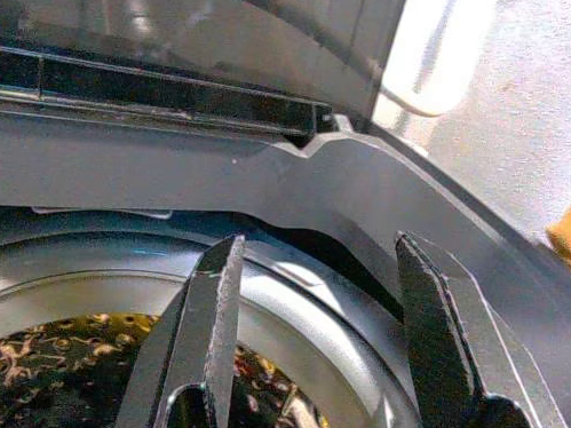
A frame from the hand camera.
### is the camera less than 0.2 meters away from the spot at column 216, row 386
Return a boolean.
true

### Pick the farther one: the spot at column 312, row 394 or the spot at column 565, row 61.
the spot at column 565, row 61

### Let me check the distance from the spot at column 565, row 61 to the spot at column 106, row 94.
roughly 0.557 meters

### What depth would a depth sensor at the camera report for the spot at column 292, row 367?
roughly 0.429 meters

